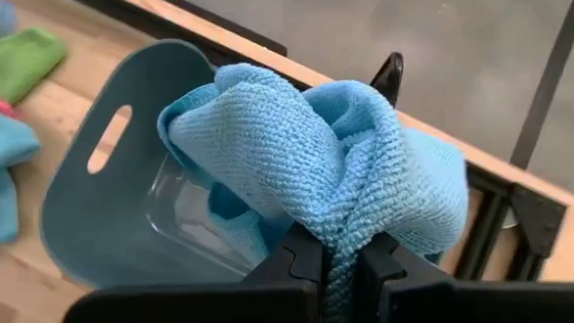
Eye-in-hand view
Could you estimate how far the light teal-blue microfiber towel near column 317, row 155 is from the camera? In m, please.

About 0.088 m.

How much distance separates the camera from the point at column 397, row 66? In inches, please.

Depth: 12.7 in.

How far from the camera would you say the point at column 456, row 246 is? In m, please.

The camera is 0.328 m from the point at column 456, row 246.

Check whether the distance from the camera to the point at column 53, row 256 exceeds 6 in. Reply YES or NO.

YES.

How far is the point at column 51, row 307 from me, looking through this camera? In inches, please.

Its depth is about 13.1 in.

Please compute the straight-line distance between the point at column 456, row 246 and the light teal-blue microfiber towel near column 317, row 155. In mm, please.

About 310 mm, straight-line.

